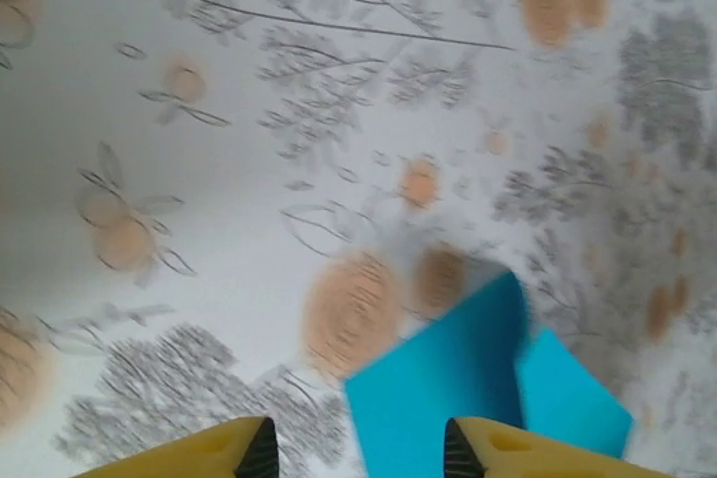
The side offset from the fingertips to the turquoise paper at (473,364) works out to two inches right.
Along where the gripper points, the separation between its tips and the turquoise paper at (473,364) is four inches.
